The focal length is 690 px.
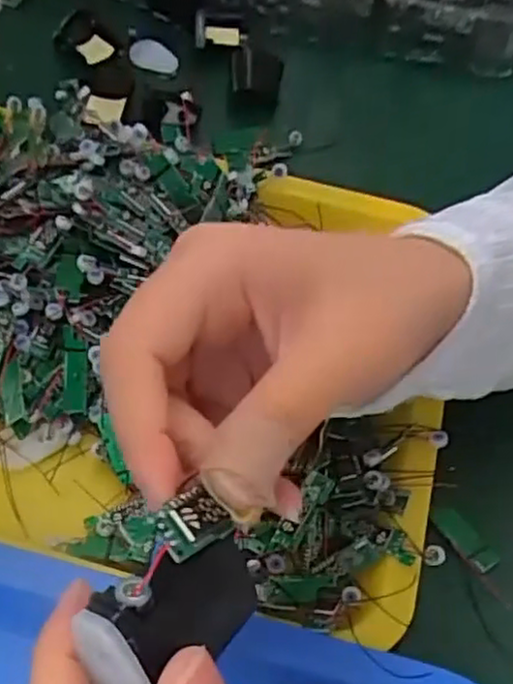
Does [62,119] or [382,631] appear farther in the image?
[62,119]

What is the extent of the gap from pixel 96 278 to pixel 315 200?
0.139 metres

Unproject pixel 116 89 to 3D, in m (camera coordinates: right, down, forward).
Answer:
(-0.097, -0.163, 0.503)

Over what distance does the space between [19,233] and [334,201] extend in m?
0.173

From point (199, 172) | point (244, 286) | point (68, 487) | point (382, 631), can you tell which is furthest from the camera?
point (199, 172)

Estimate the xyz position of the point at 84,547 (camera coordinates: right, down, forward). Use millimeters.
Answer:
(-77, 92, 290)

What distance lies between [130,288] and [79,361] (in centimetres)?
4.4

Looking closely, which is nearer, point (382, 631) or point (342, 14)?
point (382, 631)

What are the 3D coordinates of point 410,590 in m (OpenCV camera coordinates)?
(0.062, 0.100, 0.268)

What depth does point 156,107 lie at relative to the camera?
1.559 feet

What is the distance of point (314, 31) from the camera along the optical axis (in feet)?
1.843

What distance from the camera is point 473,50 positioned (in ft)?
1.774

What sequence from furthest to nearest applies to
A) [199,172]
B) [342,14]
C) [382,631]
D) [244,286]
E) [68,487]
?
1. [342,14]
2. [199,172]
3. [68,487]
4. [382,631]
5. [244,286]

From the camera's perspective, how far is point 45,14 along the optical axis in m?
0.525

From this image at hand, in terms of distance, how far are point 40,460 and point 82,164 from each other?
15.1cm

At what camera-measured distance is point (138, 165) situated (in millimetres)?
368

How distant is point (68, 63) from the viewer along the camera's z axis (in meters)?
0.506

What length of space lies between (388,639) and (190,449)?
0.145 meters

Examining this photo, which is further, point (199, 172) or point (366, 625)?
point (199, 172)

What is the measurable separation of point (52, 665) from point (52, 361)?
229 millimetres

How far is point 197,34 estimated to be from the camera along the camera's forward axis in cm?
52.7

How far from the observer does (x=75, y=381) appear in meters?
0.325

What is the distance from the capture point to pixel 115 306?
34.6cm
